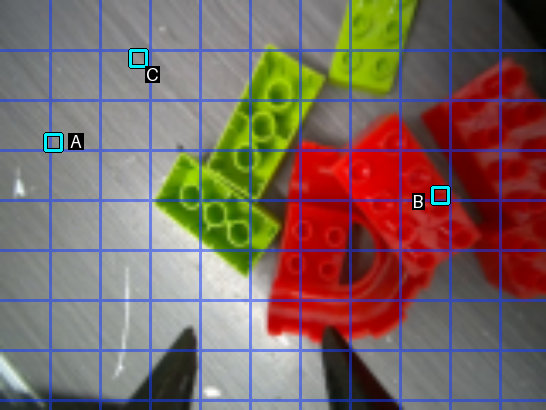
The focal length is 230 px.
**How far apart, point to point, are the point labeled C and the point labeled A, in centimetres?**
8.1 centimetres

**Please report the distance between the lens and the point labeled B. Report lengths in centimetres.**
9.7 centimetres

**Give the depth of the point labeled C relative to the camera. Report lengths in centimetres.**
13.9 centimetres

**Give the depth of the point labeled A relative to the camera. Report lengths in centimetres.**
14.9 centimetres

